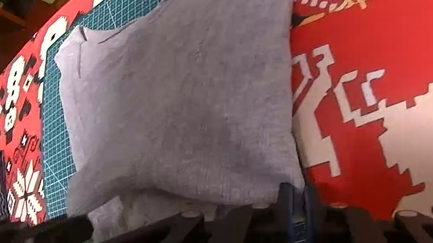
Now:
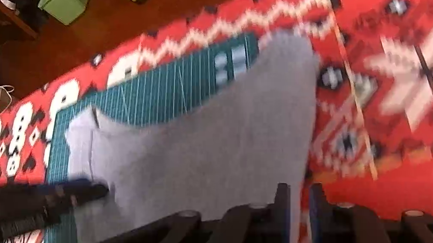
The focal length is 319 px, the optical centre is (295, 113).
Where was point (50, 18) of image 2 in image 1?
[34, 1]
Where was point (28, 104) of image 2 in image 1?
[20, 58]
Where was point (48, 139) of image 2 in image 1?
[41, 78]
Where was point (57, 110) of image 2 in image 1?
[47, 49]
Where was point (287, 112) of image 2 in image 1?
out of view
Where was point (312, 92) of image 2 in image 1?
out of view
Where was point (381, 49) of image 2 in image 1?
out of view
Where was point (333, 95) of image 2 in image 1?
out of view
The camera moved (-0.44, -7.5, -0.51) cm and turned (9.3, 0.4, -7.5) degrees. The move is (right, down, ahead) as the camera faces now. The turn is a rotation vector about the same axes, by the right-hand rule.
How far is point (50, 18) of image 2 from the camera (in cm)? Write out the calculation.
Match in image 1: (34, 1)
Lens distortion: too large to triangulate
Depth by eye ≈ 161.6 cm
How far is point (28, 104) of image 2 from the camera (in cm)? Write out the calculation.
Match in image 1: (20, 58)
Lens distortion: too large to triangulate
Depth by eye ≈ 38.9 cm
